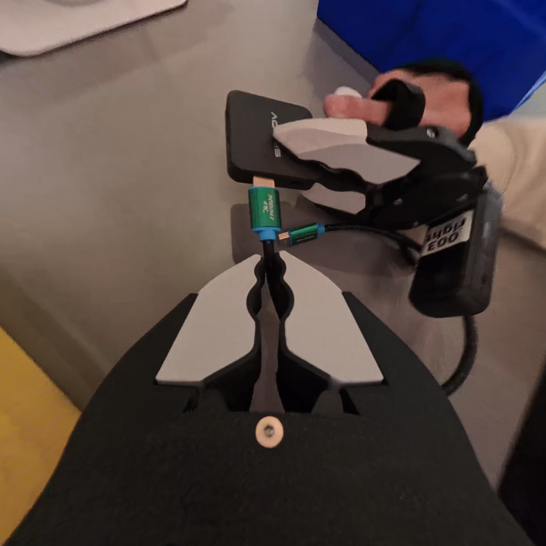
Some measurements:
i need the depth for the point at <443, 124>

It's 0.152m away.

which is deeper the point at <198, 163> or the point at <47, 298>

The point at <198, 163> is further.

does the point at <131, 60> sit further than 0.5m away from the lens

no

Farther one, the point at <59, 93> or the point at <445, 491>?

Probably the point at <59, 93>.

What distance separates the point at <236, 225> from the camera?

The depth is 0.214m.

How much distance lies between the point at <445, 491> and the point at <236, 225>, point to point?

0.203m

